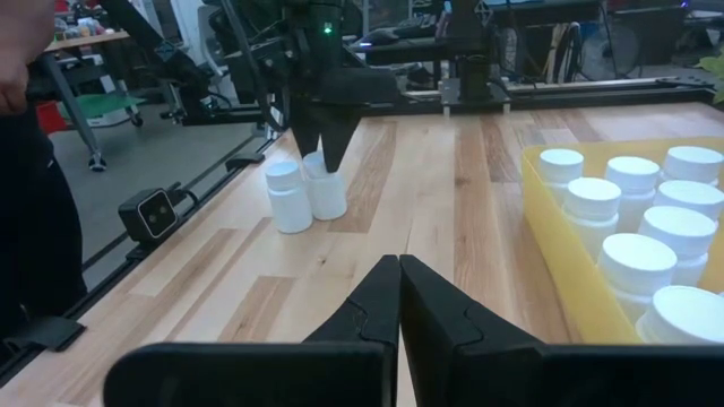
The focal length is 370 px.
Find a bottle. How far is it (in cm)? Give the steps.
Location: (285, 181)
Edge pixels: (281, 162), (296, 231)
Apparent size = sqrt((296 - 281)**2 + (231 - 162)**2) = 71 px
Physical size ~ 7.6 cm
Depth = focal length * physical size / apparent size = 370 * 7.6 / 71 = 39.6 cm
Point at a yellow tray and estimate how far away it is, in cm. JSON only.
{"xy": [594, 311], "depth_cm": 21.8}
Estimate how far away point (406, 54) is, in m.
1.15
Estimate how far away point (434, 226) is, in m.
0.38
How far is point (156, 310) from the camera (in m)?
0.32
